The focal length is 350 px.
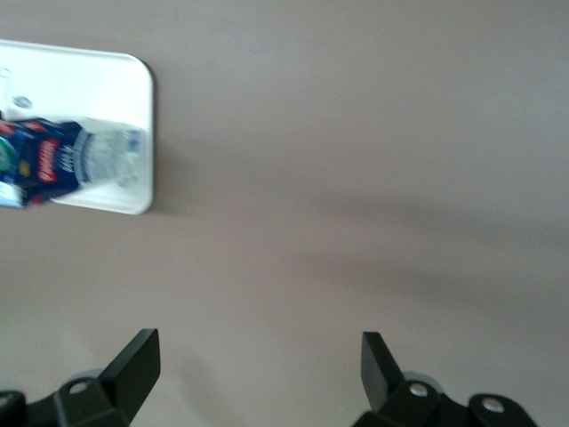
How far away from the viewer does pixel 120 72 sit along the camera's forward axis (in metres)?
0.465

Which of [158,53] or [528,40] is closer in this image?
[528,40]

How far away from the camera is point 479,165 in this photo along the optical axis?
0.443 meters

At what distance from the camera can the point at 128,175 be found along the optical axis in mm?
491

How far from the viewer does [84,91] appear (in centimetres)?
48.0

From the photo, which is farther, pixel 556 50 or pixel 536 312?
pixel 536 312

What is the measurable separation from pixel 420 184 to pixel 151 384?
16.21 inches

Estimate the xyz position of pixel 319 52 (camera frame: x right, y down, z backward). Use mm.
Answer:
(41, -204, -430)

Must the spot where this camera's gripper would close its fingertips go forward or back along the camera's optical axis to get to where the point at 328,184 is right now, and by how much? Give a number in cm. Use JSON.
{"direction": "forward", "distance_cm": 31.2}

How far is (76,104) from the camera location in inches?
19.15

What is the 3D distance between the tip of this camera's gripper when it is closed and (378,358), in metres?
0.060

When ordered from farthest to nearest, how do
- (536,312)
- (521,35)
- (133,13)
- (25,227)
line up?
(25,227) > (536,312) > (133,13) > (521,35)

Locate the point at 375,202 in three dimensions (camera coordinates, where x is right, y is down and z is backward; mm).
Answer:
(122, -17, -474)

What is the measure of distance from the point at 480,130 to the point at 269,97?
0.273 meters

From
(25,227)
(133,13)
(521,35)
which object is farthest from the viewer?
(25,227)

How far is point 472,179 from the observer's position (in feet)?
1.475

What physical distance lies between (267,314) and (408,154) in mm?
319

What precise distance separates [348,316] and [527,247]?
0.266m

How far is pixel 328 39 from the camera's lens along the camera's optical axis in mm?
425

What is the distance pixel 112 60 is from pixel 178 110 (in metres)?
0.110

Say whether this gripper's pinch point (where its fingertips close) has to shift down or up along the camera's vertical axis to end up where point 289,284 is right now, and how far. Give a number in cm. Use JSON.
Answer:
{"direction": "down", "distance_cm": 4.6}

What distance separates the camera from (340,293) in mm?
519

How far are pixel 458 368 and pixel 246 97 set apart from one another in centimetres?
51.4

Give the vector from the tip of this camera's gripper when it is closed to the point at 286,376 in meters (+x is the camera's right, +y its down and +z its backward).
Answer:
(0.011, 0.211, -0.410)

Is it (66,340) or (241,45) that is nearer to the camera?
(241,45)

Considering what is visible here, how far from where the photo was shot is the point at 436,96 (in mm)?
427

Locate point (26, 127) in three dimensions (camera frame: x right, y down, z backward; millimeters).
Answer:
(-252, -84, -329)
